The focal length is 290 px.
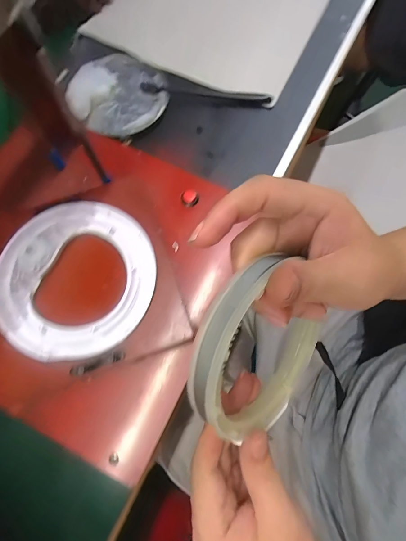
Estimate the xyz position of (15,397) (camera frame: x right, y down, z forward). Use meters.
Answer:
(-0.162, 0.109, 0.251)

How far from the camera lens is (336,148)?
0.898 meters

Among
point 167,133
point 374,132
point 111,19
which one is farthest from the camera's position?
point 374,132

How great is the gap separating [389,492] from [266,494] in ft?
0.559

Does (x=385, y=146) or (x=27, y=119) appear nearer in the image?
(x=27, y=119)

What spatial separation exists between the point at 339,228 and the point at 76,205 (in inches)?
8.59

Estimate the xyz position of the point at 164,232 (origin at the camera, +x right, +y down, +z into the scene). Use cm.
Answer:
(-3.9, -3.8, 29.3)

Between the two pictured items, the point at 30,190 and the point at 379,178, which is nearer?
the point at 30,190

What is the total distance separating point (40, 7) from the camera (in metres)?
0.403

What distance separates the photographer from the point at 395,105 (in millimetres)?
782

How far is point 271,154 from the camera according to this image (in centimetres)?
41.4

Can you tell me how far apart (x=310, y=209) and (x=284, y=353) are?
0.128 meters

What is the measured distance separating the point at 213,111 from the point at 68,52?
235mm

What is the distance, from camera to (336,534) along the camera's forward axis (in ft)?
1.173

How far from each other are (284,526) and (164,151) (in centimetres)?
38.8

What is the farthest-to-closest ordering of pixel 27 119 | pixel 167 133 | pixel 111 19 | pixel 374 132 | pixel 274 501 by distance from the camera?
pixel 374 132 → pixel 111 19 → pixel 167 133 → pixel 27 119 → pixel 274 501

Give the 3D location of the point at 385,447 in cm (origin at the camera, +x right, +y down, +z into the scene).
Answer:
(18.4, 17.9, 29.3)

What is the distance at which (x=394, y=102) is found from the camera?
786 millimetres

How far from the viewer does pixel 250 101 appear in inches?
15.29

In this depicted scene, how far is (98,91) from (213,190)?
224 millimetres

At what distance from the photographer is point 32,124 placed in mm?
300

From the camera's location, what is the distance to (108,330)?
0.775ft
